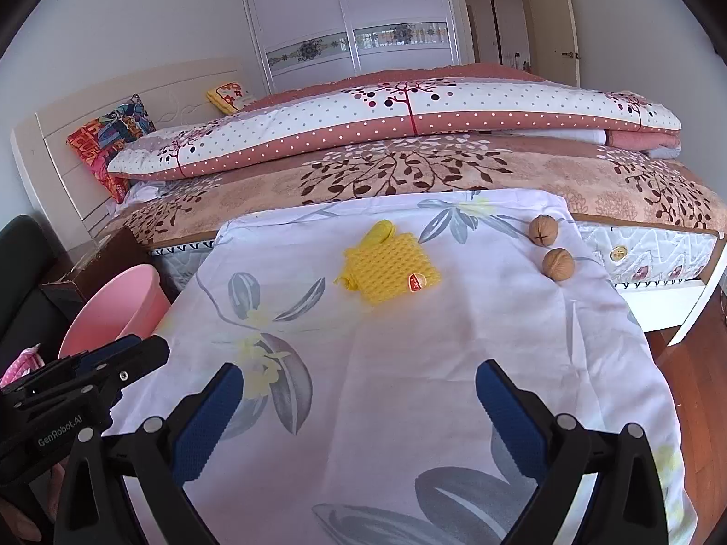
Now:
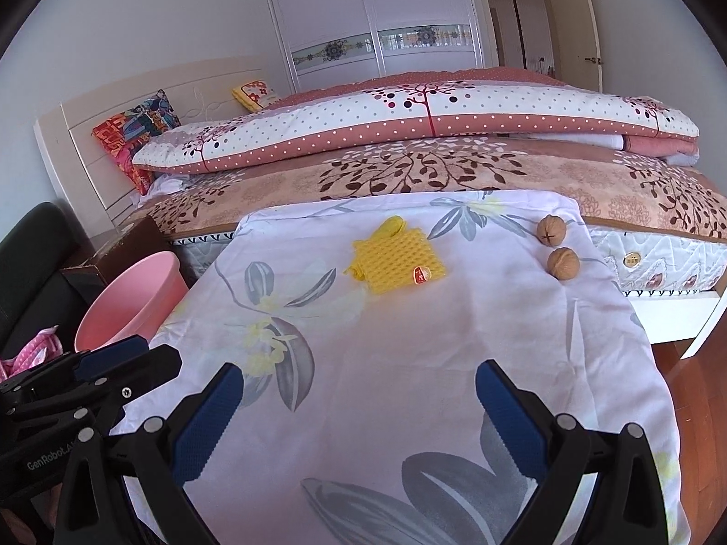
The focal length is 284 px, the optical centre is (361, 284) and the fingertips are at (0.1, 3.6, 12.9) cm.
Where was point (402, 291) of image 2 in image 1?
[398, 300]
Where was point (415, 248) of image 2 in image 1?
[407, 254]
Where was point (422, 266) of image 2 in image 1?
[416, 273]
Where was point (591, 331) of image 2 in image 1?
[591, 332]
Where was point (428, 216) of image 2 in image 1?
[417, 219]
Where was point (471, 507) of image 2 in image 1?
[489, 518]
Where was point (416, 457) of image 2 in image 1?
[429, 473]
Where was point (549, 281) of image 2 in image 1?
[545, 283]
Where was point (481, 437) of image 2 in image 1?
[492, 447]
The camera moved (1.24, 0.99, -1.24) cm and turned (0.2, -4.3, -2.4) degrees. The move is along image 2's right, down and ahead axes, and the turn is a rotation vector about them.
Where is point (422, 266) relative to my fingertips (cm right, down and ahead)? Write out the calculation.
In image 1: (416, 273)
Lens distortion: small
With the camera's turn undone = (416, 273) rotated by (-0.2, 4.3, 2.4) degrees = (439, 277)
Disparity in x = 439 − 422 = 17 px
Pixels from centre = 439 − 361 = 78 px
Depth = (focal length × move right − pixels from centre × move ahead) ÷ disparity = (284 × 1.24 − 78 × (-1.24)) ÷ 17 = (352.16 − (-96.72)) ÷ 17 = 448.88 ÷ 17 = 26.4 cm
Right of the camera = (x − centre x) × depth ÷ focal length = (422 − 361) × 26.4 ÷ 284 = 5.7 cm
Down from the camera = (y − centre y) × depth ÷ focal length = (266 − 284) × 26.4 ÷ 284 = -1.7 cm
Offset = (right, down, depth) − fingertips = (5.7, -1.7, 26.4) − (0.1, 3.6, 12.9) = (5.6, -5.3, 13.5) cm
Between the fingers? no
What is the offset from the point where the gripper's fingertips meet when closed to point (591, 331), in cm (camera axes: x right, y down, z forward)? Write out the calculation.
In image 1: (591, 332)
Lens distortion: too large to triangulate
Depth by eye ≈ 16.8 cm
Right of the camera ≈ 18.3 cm
Down from the camera ≈ 3.7 cm
Offset = (right, down, depth) − fingertips = (18.3, 3.7, 16.8) − (0.1, 3.6, 12.9) = (18.2, 0.1, 3.9) cm
Between the fingers? no
